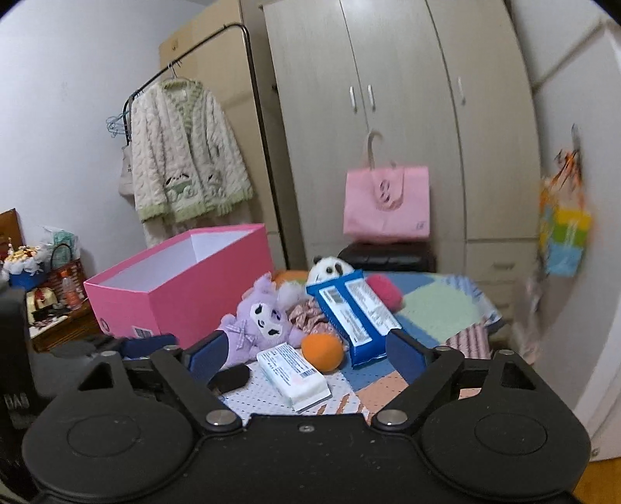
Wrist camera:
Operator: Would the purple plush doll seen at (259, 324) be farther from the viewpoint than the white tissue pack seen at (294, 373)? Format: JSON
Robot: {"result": true}
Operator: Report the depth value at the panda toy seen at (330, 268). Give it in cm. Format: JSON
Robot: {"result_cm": 40.2}
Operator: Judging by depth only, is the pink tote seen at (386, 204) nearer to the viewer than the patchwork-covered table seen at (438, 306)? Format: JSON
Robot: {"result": false}
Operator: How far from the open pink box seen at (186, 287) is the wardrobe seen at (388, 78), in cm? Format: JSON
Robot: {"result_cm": 105.1}
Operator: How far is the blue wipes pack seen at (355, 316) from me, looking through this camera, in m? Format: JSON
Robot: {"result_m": 0.337}
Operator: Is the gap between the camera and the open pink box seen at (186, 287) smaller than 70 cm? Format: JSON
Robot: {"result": true}
